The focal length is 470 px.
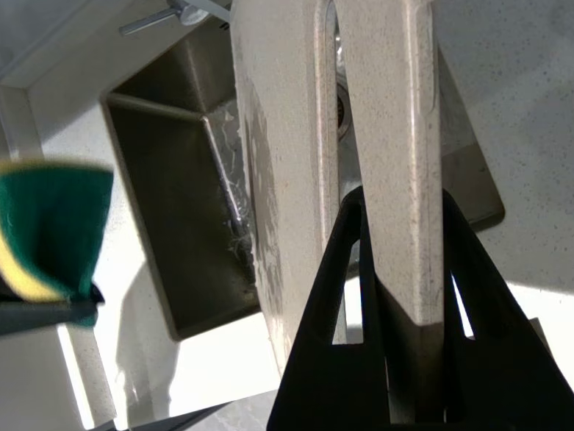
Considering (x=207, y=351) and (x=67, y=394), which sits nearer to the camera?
(x=207, y=351)

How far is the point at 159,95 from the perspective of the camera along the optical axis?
848 mm

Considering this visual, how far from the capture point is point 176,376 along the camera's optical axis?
72.7 cm

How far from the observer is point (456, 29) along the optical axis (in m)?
0.482

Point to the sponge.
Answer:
(40, 232)

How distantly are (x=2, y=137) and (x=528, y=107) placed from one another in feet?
2.809

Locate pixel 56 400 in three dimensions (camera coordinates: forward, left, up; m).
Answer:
(0.795, 0.363, -0.295)

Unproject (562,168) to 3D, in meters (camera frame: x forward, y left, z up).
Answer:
(0.431, -0.272, 0.047)

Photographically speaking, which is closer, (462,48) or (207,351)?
(462,48)

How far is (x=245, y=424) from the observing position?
180.1cm

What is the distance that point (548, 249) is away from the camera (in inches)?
17.32

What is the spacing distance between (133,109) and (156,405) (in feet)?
1.612

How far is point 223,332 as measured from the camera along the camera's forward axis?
2.199ft

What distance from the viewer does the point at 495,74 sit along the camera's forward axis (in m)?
0.462

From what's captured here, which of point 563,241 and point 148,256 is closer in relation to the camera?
point 563,241

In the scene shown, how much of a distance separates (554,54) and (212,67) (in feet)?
1.758

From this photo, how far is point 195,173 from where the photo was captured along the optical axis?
91.2 centimetres

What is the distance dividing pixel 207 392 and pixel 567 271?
50.9 centimetres
